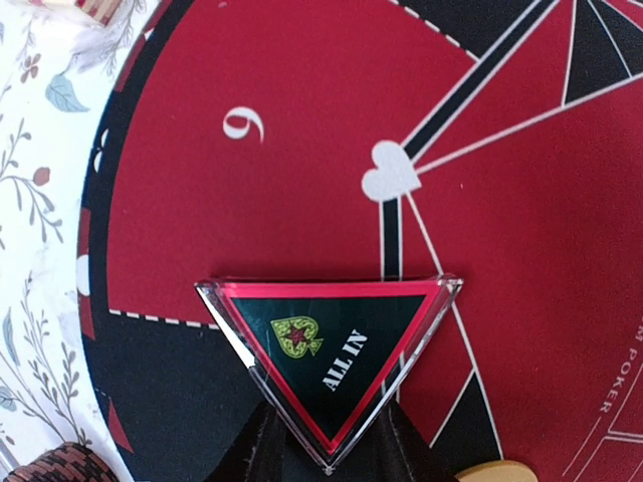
depth to point (288, 185) ... 3.6 inches
point (384, 182) depth estimate ... 3.5 inches
point (426, 268) distance from point (434, 423) ... 2.0 inches
point (434, 423) depth (from camera) ... 3.6 inches
point (360, 129) observed depth ... 3.5 inches
camera depth of point (426, 268) ... 3.5 inches
point (139, 91) depth from viewpoint ... 3.7 inches
